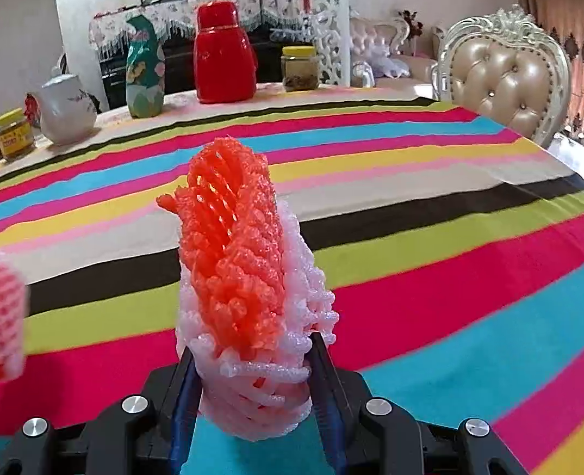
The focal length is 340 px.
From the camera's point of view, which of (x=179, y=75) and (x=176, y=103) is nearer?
(x=176, y=103)

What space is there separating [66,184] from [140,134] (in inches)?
7.51

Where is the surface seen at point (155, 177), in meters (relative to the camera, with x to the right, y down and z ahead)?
(-0.168, -0.077, 0.390)

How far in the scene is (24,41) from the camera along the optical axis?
6.827ft

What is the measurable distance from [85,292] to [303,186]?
24.0 centimetres

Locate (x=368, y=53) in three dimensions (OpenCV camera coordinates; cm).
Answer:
(75.0, -170.4, 271.8)

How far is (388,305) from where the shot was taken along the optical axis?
22.0cm

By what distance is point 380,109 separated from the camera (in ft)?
2.02

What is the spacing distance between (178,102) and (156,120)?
0.15 meters

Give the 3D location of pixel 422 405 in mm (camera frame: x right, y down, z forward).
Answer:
(75, 90, 158)

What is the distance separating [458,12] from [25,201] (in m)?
4.71

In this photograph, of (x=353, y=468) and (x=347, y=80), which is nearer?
(x=353, y=468)

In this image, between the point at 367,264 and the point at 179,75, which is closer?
the point at 367,264

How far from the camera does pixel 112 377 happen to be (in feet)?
0.56

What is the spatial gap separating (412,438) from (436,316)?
0.16 meters

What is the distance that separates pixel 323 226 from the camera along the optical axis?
297 mm

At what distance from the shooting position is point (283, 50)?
0.71m

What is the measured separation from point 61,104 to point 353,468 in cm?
71.5

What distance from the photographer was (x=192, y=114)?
2.020 feet

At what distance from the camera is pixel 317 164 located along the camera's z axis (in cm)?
40.4

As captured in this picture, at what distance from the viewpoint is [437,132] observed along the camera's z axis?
523mm

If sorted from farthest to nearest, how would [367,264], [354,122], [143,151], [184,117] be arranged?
1. [184,117]
2. [354,122]
3. [143,151]
4. [367,264]

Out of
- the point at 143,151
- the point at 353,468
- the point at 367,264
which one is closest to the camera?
the point at 353,468
